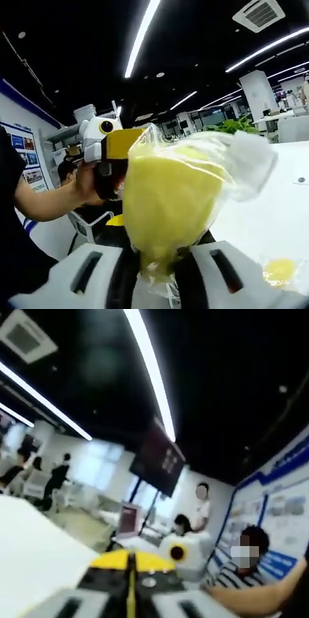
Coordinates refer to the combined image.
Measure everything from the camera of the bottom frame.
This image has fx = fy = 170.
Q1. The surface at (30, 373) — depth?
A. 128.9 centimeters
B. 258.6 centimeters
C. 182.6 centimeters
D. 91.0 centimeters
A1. B

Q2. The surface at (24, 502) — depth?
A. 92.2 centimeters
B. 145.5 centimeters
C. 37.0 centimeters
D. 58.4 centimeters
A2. A

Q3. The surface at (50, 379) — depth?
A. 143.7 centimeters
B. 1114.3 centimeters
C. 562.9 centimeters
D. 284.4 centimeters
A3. D

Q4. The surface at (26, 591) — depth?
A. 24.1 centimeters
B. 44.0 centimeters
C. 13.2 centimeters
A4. A

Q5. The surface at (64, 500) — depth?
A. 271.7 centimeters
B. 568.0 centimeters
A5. A

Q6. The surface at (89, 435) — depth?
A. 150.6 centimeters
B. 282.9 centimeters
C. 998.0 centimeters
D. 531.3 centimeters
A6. D

